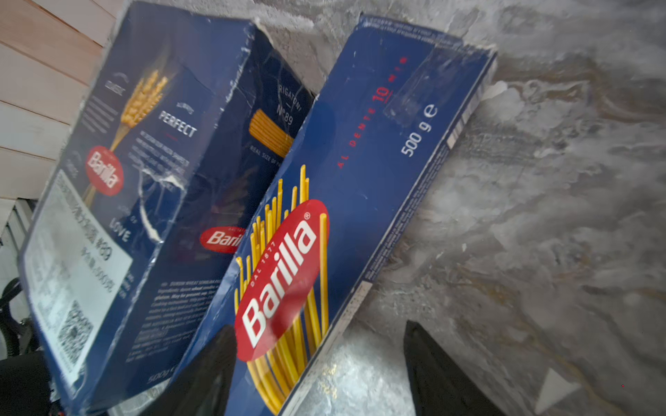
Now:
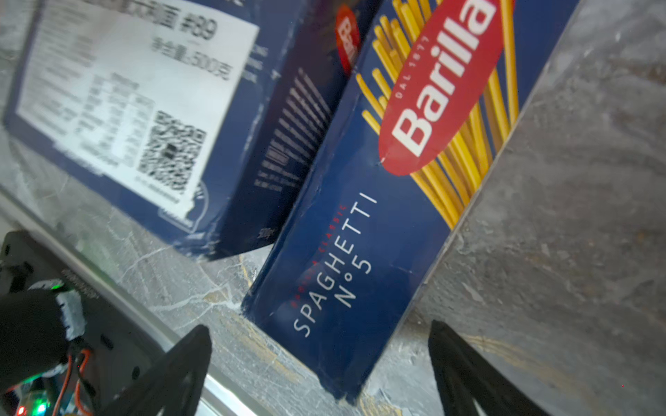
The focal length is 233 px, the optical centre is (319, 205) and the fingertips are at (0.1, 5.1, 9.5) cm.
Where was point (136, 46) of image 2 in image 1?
[74, 248]
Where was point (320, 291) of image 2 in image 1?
out of view
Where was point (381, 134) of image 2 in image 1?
[237, 315]
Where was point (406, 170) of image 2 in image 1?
[244, 357]
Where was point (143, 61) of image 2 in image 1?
[75, 260]
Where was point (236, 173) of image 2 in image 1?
[103, 362]
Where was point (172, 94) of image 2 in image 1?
[83, 291]
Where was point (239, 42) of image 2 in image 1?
[120, 267]
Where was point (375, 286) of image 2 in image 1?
out of view
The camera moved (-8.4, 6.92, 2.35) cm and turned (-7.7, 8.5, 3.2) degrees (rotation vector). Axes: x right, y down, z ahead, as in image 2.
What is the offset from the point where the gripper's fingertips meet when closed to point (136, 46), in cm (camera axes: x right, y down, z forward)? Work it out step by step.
Match in image 1: (74, 248)
Lens distortion: small
Corrected for the turn = (74, 248) rotated by (7.7, -8.5, -3.2) degrees = (-3, 238)
Parallax in y = 238 - 46 = 192 px
Pixels from centre = 238 - 205 = 33 px
Depth = (focal length · move down - pixels from centre · move ahead) / parallax = (233 · 6.92 - 33 · 2.35) / 192 = (1612.36 - 77.55) / 192 = 1534.81 / 192 = 8.0 cm
Right of the camera ≈ -6.3 cm
Down from the camera ≈ -5.1 cm
Offset = (right, down, depth) - fingertips = (-6.3, -5.1, 8.0) - (0.1, 5.1, 9.5) = (-6.4, -10.2, -1.5) cm
If I closed now, would that point be between the fingertips? no
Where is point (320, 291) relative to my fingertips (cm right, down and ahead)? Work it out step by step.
Match in image 1: out of view, so can't triangulate
Depth by eye ≈ 10.4 cm
Right of the camera ≈ 0.0 cm
Down from the camera ≈ 3.6 cm
Offset = (right, down, depth) - fingertips = (0.0, 3.6, 10.4) - (0.1, 5.1, 9.5) = (-0.1, -1.5, 0.9) cm
If I closed now, would that point be between the fingertips? maybe
